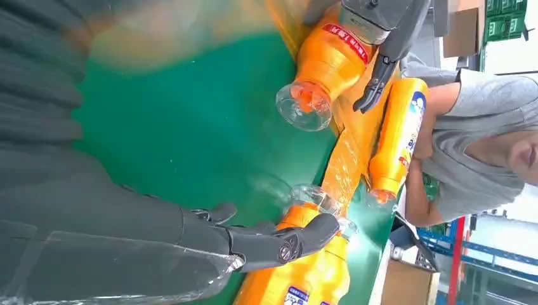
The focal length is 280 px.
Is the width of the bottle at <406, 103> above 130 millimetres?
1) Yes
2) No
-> 2) No
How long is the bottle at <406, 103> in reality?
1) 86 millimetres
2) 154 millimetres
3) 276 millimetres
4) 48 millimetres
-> 3) 276 millimetres
